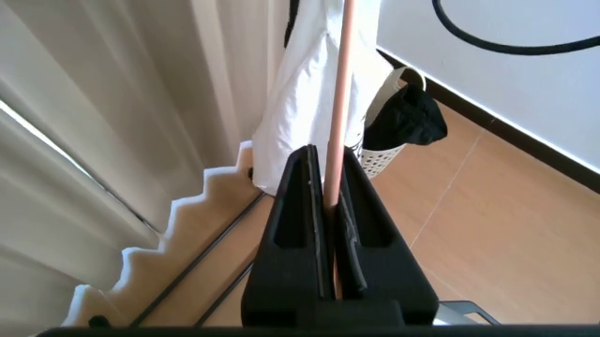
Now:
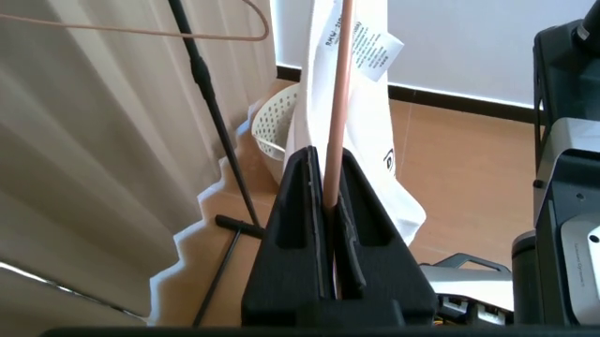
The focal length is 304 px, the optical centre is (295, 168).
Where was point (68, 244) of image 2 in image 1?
[118, 155]
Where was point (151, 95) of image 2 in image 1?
[233, 39]
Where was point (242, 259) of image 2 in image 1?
[260, 219]
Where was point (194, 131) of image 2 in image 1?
[259, 84]
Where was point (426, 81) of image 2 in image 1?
[510, 113]
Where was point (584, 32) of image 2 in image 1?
out of view
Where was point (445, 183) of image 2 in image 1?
[484, 224]
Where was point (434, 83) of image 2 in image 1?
[518, 118]
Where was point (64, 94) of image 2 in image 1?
[156, 15]
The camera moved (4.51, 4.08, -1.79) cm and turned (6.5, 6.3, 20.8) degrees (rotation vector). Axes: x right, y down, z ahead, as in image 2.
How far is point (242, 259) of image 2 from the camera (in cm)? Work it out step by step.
In image 1: (260, 219)
Lens distortion: small
Corrected for the turn = (260, 219) rotated by (-6.5, -6.3, -20.8) degrees = (253, 271)
Parallax in y = 271 - 259 = 12 px
Pixels from centre = 271 - 168 = 103 px
Depth = (focal length · move down - pixels from centre · move ahead) / parallax = (304 · 4.08 - 103 · (-1.79)) / 12 = (1240.32 - (-184.37)) / 12 = 1424.69 / 12 = 118.7 cm
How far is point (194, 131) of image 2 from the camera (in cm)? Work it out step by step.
In image 1: (259, 84)
Lens distortion: small
Corrected for the turn = (259, 84) rotated by (-6.5, -6.3, -20.8) degrees = (205, 142)
Parallax in x = 205 - 194 = 11 px
Pixels from centre = 205 - 295 = -90 px
Depth = (focal length · move right - pixels from centre · move ahead) / parallax = (304 · 4.51 - (-90) · (-1.79)) / 11 = (1371.04 - 161.1) / 11 = 1209.94 / 11 = 110.0 cm
